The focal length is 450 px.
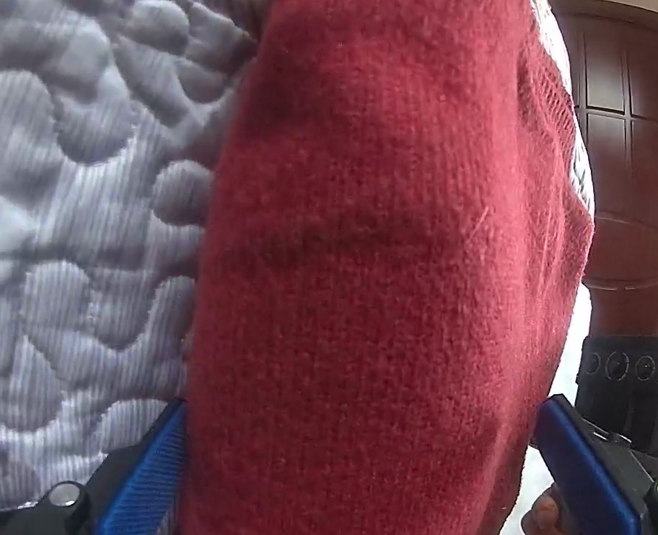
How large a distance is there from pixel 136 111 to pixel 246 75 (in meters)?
0.030

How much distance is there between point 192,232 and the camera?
0.119 m

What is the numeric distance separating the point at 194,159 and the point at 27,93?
0.167 ft

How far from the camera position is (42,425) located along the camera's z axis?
0.091 m

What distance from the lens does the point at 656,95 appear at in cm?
104.5

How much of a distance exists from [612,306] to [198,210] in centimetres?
126.5

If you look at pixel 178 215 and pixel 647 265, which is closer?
pixel 178 215

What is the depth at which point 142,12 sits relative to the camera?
0.294 feet

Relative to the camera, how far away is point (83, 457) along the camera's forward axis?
99 mm

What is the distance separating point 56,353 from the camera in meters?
0.094

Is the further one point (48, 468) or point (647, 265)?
point (647, 265)

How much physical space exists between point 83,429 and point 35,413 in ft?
0.049

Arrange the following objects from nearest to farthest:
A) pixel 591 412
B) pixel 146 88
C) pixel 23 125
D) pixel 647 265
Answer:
1. pixel 23 125
2. pixel 146 88
3. pixel 591 412
4. pixel 647 265

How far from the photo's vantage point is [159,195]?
11.1cm

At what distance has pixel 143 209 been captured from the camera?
108mm

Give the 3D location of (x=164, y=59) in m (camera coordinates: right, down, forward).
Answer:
(-0.043, -0.053, 0.099)

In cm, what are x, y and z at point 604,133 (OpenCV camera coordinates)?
(81.8, -41.0, 110.2)

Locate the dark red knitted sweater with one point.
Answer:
(384, 246)
